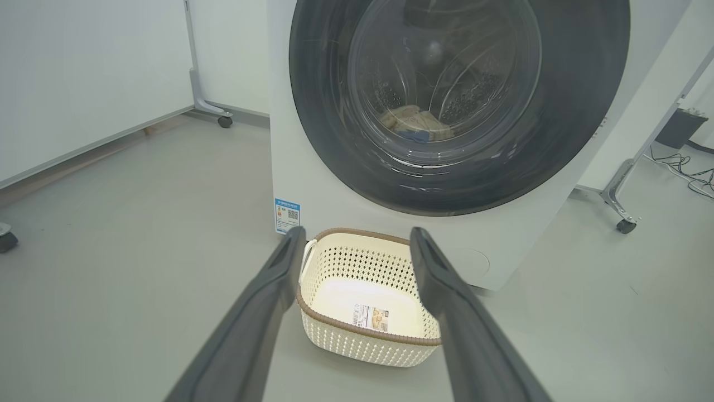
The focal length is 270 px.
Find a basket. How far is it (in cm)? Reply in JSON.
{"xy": [343, 311], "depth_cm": 57.0}
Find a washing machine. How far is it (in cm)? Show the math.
Position in the image: (442, 96)
Endpoints: (271, 144), (585, 144)
Span in pixels = 585 − 271 = 314 px
Physical span ≈ 53.8 cm
Distance from the camera = focal length × physical span / span in pixels = 270 × 53.8 / 314 = 46.3 cm
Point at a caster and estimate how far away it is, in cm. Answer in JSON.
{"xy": [224, 120], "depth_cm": 127.4}
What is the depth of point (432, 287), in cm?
8.0
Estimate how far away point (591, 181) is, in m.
1.070
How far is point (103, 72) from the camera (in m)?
0.856
